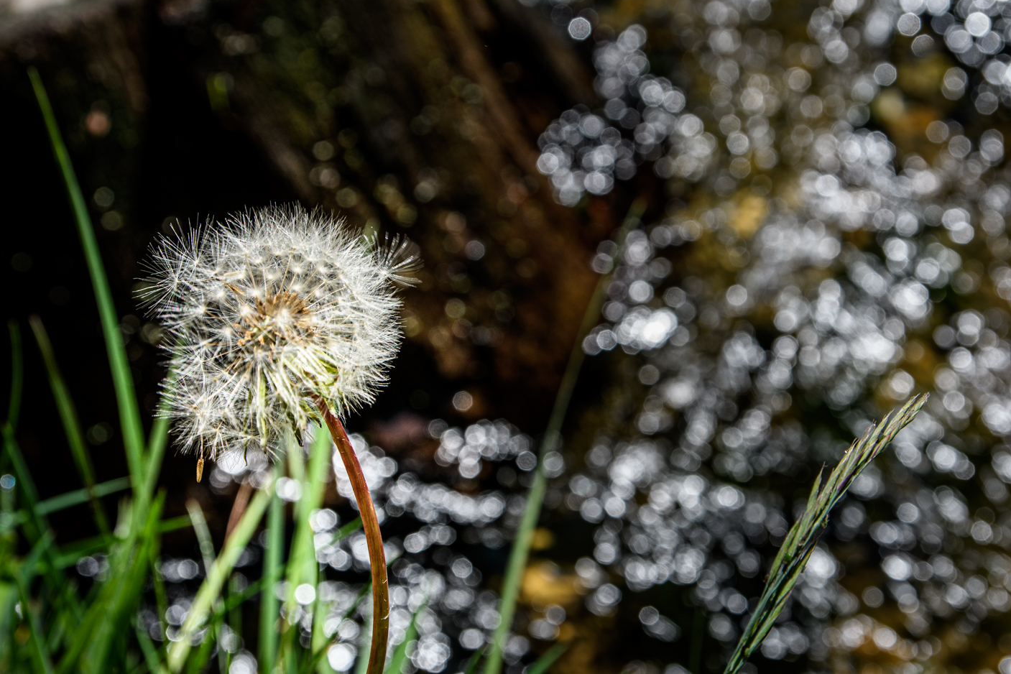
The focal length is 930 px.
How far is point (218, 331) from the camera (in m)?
0.150
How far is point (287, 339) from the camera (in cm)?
14.5
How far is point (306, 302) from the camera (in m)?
0.151
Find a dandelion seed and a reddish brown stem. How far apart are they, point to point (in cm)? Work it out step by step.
Dandelion seed: at (272, 324), depth ≈ 14.6 cm
Reddish brown stem: at (369, 537), depth ≈ 13.2 cm
Difference in the image plane ≈ 3.5 cm
Depth difference = 14.6 - 13.2 = 1.4 cm
Distance = sqrt(difference in the image plane^2 + depth difference^2) = sqrt(3.5^2 + 1.4^2) = 3.8 cm
